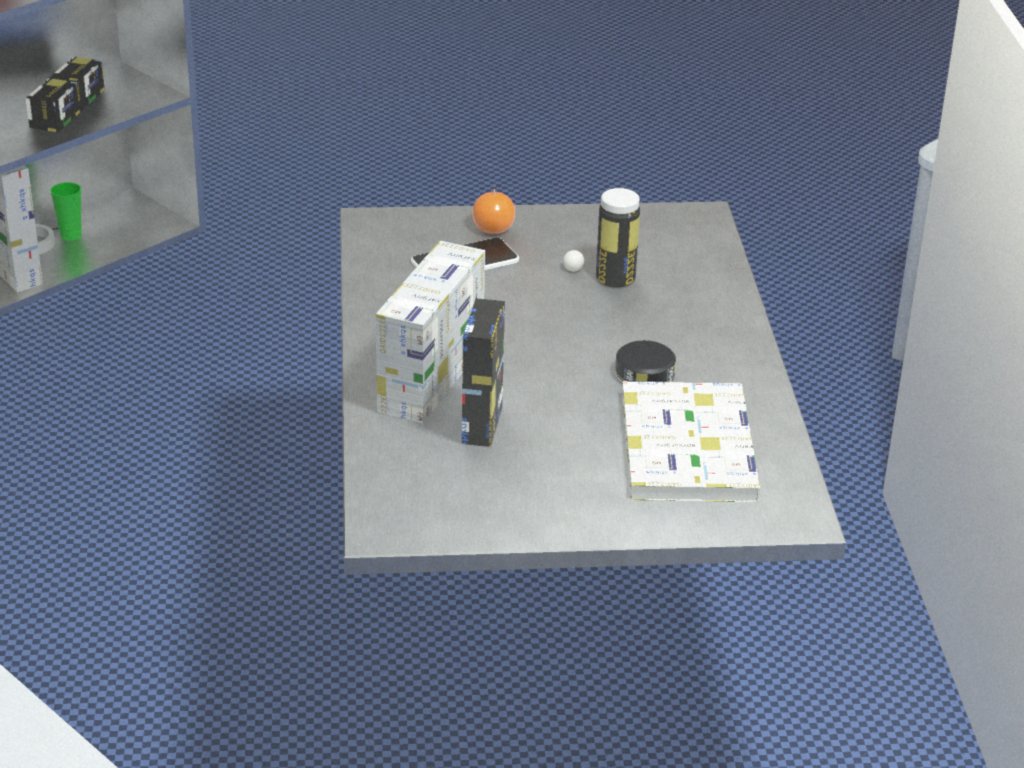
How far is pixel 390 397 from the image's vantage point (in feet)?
8.924

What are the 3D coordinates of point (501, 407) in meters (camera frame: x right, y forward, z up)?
(-0.014, 2.750, -0.032)

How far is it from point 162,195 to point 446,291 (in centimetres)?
190.3

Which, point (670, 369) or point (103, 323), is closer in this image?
point (670, 369)

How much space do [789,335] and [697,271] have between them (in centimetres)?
106.0

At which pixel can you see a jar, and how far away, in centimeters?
(618, 237), 298.2 centimeters

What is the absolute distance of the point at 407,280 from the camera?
2728 millimetres

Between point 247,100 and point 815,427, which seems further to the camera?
point 247,100

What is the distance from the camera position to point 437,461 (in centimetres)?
265.2

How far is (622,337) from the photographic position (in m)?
2.919

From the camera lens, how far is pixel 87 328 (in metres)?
4.064

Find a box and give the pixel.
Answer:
[482, 372]

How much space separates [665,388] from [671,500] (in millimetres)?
228

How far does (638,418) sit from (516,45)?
274.0 centimetres

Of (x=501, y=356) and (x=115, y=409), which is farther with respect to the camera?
(x=115, y=409)

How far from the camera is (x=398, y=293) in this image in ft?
8.855

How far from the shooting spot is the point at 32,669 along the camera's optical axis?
3209 millimetres

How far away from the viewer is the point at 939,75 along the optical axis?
16.979 feet

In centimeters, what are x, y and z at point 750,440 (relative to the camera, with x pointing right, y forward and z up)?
(31.9, 266.8, -7.6)
